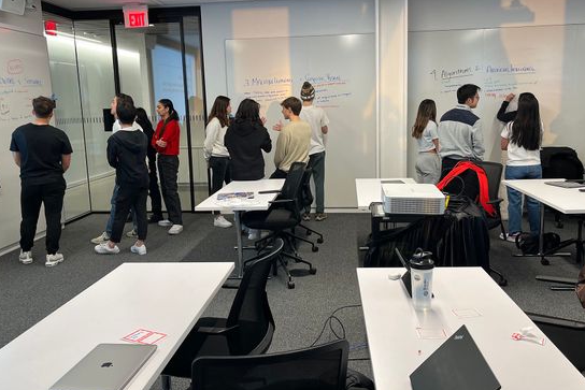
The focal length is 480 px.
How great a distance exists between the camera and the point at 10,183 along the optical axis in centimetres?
517

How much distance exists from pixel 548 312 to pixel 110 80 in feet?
19.7

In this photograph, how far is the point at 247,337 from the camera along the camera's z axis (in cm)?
209

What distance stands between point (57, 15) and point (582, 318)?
262 inches

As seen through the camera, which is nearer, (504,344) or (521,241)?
(504,344)

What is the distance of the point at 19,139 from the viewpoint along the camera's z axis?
4373 millimetres

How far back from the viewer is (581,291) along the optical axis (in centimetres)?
203

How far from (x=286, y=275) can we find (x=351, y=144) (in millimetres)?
2678

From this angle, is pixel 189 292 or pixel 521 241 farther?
pixel 521 241

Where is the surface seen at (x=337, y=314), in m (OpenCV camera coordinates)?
(0.32, 0.84, 3.42)

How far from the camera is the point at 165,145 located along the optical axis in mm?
5542

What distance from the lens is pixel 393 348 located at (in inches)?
60.8

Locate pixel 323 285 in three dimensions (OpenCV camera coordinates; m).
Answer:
(0.25, 0.74, 3.98)

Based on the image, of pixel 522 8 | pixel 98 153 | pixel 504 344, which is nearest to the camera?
pixel 504 344

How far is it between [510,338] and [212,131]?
442 cm

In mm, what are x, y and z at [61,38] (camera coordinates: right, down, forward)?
(-3024, -2060, 6338)

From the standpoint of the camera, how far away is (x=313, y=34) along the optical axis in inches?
244

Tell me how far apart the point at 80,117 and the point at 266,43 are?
2.77m

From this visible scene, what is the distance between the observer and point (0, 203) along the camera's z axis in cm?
505

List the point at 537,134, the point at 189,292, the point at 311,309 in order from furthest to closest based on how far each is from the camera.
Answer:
the point at 537,134 → the point at 311,309 → the point at 189,292

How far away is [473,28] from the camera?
5892mm

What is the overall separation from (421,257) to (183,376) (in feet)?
3.55
